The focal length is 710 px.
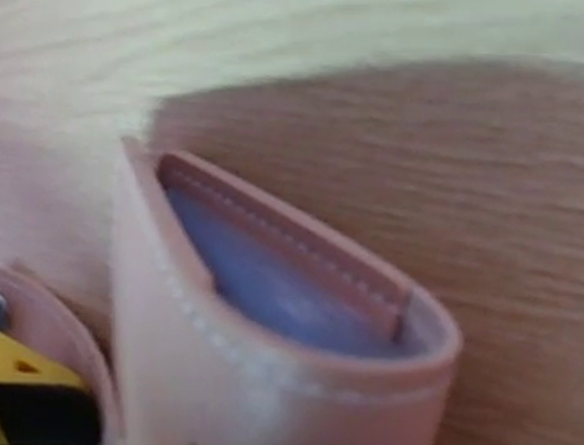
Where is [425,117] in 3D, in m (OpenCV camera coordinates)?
(0.017, -0.013, 0.085)

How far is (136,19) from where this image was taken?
4.69 inches

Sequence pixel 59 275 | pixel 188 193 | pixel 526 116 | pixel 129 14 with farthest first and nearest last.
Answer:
pixel 59 275, pixel 129 14, pixel 188 193, pixel 526 116

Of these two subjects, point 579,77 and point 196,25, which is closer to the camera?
point 579,77

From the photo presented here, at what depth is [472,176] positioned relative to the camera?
0.082 meters

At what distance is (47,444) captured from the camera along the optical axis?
13.5 cm

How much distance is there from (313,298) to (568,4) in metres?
0.044

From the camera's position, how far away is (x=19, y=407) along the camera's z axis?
0.429 feet

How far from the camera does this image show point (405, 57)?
0.280ft

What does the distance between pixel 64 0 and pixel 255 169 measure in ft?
0.205

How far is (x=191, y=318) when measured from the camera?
0.200 feet

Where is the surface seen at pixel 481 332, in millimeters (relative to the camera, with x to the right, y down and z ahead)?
(23, 13, 83)

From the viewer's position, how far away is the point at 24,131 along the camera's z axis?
149 millimetres

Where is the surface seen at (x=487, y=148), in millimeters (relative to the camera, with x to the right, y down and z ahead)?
(23, -9, 80)

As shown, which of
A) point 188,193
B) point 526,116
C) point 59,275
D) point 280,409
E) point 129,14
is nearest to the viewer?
point 280,409

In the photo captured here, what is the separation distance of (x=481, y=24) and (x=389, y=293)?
3.3cm

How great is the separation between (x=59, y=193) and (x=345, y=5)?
79 mm

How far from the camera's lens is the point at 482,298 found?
82 mm

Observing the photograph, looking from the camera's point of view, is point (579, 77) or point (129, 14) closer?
point (579, 77)

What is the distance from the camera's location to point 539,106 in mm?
75

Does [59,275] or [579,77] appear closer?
[579,77]

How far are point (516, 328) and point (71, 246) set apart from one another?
3.73 inches

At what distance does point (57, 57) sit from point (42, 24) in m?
0.010
